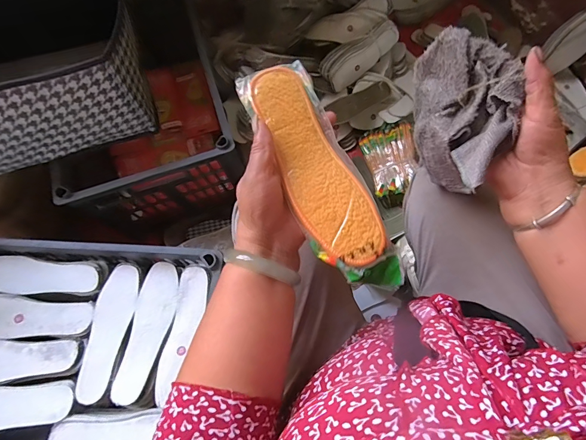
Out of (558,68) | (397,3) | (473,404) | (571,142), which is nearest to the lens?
(473,404)

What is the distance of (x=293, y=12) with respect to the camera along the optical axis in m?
0.98

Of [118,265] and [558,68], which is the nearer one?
[118,265]

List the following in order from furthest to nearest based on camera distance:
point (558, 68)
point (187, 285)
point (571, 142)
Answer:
point (558, 68)
point (571, 142)
point (187, 285)

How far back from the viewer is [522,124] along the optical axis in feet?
0.90

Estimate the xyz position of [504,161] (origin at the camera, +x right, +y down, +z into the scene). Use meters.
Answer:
(0.195, -0.054, 0.297)

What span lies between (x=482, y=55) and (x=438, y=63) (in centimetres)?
3.8

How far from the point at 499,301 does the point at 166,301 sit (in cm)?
53.0

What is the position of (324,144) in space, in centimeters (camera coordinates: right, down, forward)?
(3.2, -7.4, 33.8)

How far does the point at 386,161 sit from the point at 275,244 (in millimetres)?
625

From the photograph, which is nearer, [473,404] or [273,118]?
[473,404]

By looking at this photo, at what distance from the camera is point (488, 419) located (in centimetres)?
17.6

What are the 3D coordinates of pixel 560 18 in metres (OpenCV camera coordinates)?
(0.791, -0.596, 0.937)

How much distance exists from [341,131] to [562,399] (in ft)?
2.73

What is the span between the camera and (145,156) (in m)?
0.93

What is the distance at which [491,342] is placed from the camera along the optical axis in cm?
24.2

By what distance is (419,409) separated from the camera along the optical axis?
195 mm

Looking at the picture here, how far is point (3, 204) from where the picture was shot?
2.362 feet

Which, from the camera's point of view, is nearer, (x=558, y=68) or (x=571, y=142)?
(x=571, y=142)

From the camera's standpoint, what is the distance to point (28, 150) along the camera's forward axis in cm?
65.6

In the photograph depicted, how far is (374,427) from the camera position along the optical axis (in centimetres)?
19.5

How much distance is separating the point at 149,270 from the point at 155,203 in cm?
19.1

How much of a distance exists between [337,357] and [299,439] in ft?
0.34
